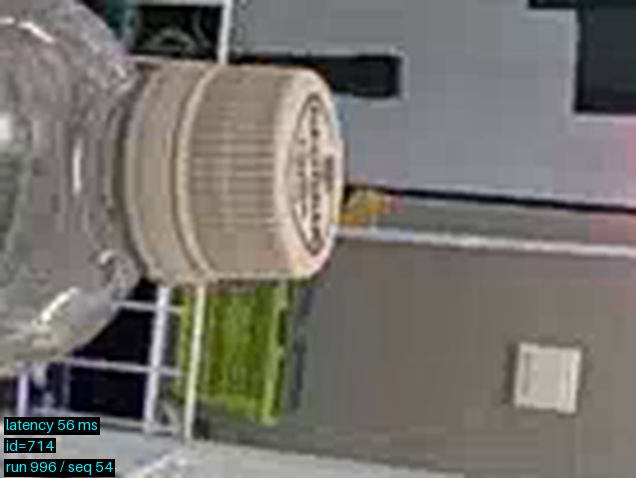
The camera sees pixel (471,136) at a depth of 2.08 m.
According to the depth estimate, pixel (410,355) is 2.06 m from the camera.
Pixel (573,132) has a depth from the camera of 2.04 m.
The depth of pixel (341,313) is 2.10 m.
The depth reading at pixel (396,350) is 2.07 m.
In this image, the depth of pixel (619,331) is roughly 1.96 m.
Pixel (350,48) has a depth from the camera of 2.15 m.
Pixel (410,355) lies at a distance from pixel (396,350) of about 0.03 m.
